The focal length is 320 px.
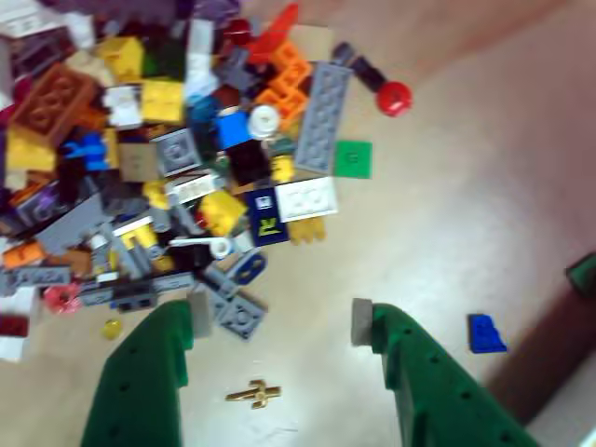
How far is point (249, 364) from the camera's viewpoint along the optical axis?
190mm

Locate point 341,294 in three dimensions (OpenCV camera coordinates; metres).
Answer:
(0.027, 0.040, 0.191)

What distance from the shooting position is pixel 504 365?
0.193 metres

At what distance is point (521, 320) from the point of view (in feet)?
0.634

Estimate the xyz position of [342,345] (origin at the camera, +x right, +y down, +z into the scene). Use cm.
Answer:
(2.7, 6.9, 19.0)

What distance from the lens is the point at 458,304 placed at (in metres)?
0.193

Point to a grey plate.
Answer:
(240,317)

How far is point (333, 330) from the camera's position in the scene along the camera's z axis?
7.51 inches

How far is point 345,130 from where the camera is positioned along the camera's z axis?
0.632 ft

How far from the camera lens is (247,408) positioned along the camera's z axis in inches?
7.45

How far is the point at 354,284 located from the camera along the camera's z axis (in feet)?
0.628
